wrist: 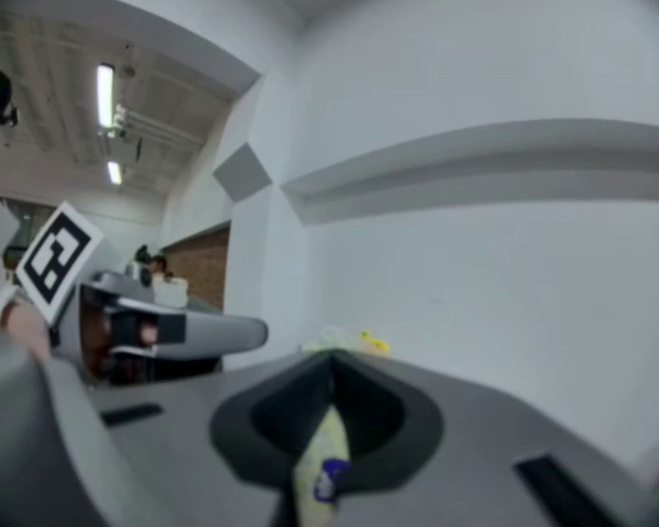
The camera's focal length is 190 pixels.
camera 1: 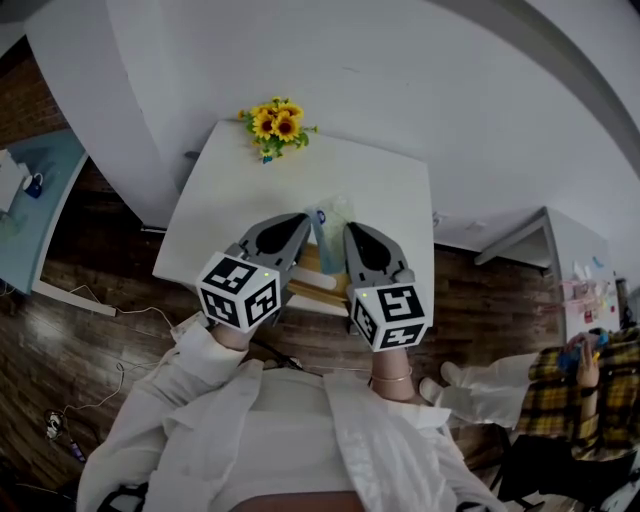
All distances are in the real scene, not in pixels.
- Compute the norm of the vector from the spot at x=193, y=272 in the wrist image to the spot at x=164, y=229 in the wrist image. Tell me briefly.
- Roughly 290 cm in a straight line.
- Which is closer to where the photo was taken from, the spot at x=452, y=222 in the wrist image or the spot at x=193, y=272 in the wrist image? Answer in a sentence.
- The closer one is the spot at x=452, y=222 in the wrist image.
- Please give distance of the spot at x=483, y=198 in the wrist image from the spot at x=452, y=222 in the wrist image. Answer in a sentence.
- I'd say 11 cm.
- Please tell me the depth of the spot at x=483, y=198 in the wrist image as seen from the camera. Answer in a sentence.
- It's 43 cm away.
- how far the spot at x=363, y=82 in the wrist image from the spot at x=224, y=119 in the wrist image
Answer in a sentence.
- It's about 201 cm.
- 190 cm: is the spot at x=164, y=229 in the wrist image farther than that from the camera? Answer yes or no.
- yes
